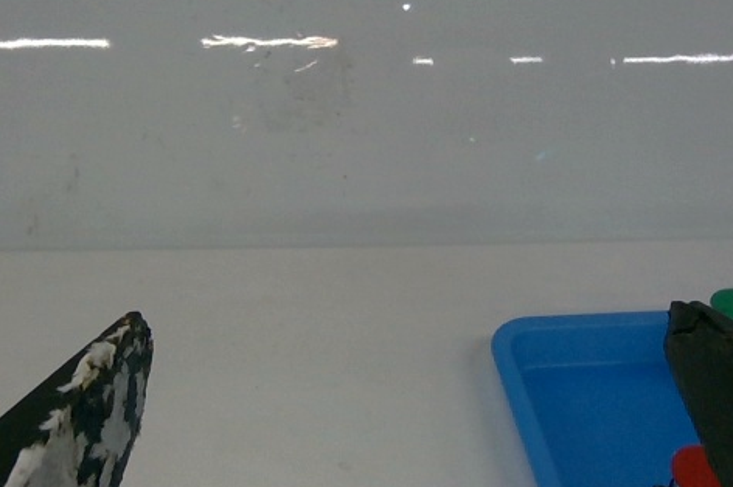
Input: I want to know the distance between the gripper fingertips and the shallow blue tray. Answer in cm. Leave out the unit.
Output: 35.6
